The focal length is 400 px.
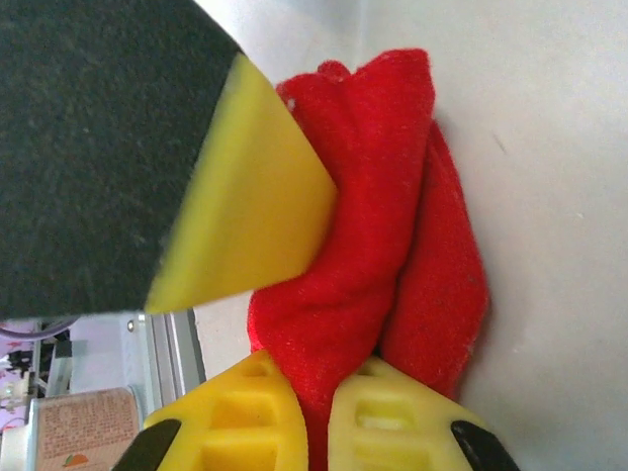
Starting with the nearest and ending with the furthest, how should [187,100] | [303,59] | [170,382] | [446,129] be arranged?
[187,100], [446,129], [303,59], [170,382]

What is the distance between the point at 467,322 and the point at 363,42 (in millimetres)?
80

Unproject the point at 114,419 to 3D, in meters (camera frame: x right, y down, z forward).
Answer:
(-0.132, 0.122, 0.260)

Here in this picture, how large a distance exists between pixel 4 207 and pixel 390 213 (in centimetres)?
5.5

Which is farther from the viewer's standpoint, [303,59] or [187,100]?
[303,59]

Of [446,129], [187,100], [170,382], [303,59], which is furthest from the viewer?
[170,382]

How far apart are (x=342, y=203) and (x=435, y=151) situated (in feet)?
0.08

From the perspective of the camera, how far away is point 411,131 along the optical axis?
7.2 centimetres

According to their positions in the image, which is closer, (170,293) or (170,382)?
(170,293)

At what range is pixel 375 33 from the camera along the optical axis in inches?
4.16

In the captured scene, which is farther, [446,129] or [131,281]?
[446,129]

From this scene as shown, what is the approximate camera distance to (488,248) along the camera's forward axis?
7.6 cm

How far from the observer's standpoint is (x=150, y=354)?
27.7 centimetres

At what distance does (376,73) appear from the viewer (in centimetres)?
7.4

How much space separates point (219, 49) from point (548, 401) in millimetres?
73

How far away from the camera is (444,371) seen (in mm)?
75

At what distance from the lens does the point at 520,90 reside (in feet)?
0.24

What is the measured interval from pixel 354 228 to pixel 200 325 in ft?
0.49

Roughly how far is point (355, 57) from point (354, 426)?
0.10 metres

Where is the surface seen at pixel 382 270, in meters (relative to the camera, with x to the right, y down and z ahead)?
(0.012, 0.006, 0.072)

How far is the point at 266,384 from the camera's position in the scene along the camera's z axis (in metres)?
0.07

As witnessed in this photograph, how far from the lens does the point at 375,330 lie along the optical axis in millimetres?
76

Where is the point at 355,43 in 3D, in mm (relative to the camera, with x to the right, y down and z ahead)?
(12, -54, 112)
